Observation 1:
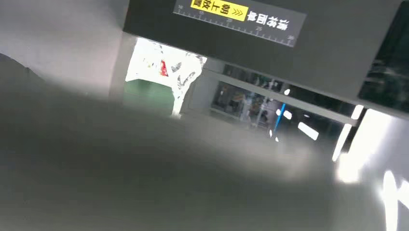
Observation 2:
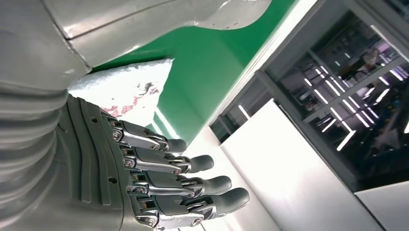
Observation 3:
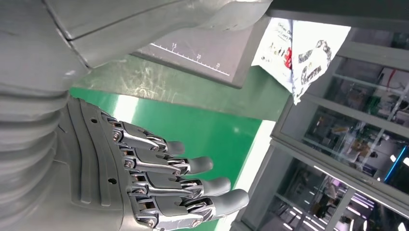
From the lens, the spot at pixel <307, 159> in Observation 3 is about two thousand two hundred twenty-four millimetres away.
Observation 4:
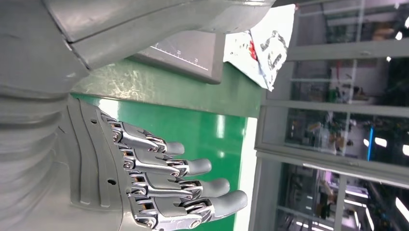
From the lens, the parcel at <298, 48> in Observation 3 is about four hundred thirty-six millimetres away.
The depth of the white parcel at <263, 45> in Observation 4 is five hundred eight millimetres.
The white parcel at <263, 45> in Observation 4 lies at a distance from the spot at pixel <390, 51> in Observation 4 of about two thousand sixty-four millimetres.
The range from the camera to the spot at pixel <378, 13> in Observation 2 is one thousand seven hundred thirty-three millimetres.
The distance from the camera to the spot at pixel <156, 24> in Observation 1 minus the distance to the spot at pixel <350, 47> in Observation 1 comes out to sixty-four millimetres.
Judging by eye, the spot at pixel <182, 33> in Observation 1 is three hundred forty-eight millimetres from the camera.
